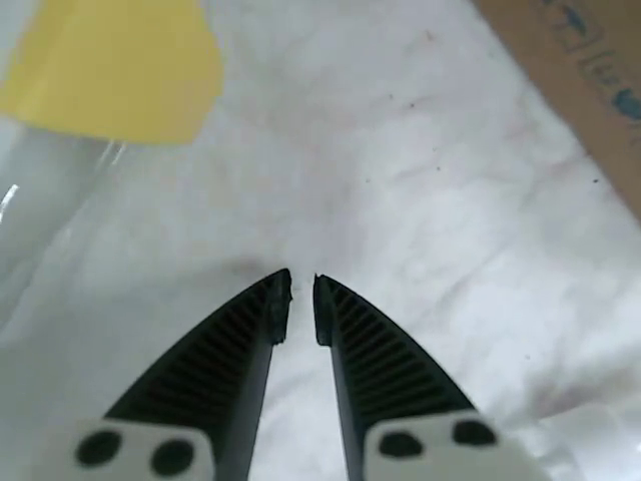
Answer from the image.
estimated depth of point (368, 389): 9.1 cm
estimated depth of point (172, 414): 8.2 cm
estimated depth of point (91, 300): 14.1 cm
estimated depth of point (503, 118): 13.8 cm
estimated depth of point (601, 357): 14.6 cm
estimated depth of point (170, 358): 9.8 cm
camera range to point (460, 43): 13.6 cm
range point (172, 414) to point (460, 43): 12.5 cm
